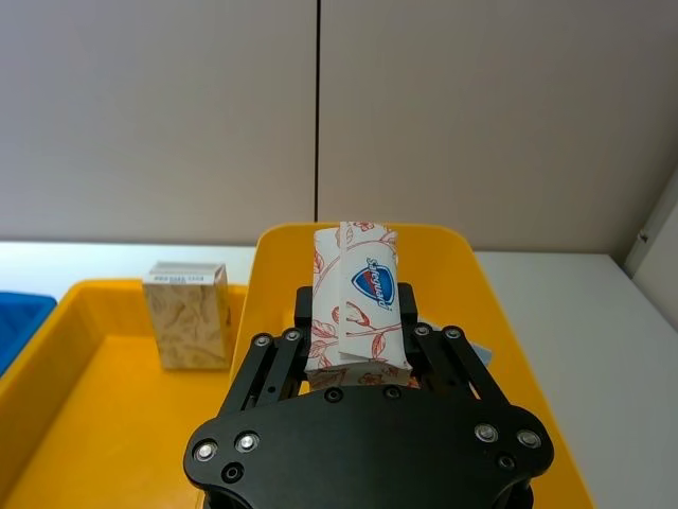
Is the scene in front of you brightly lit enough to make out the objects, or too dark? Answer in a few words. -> Bright enough to see clearly
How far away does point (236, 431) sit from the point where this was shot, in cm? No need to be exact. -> 11 cm from the camera.
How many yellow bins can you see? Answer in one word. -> Two
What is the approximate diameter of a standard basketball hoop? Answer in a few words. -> About 46 cm (18 inches)
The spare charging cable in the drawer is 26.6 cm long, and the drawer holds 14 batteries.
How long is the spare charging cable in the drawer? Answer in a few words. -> 26.6 cm
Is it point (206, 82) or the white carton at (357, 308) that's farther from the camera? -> Point (206, 82).
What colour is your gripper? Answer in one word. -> Black
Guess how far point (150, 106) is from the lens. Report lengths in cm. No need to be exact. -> 47 cm, roughly.
